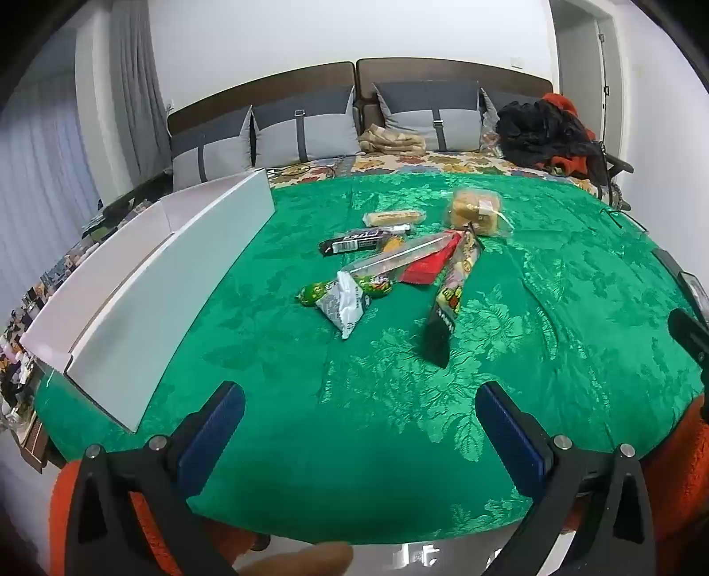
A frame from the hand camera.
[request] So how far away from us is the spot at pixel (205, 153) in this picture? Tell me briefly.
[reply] Looks like 1.225 meters.
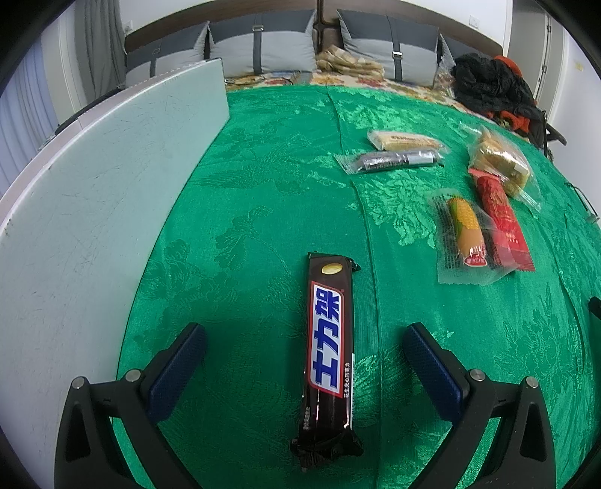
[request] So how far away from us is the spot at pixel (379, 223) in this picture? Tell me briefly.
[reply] Looks like 0.156 meters.
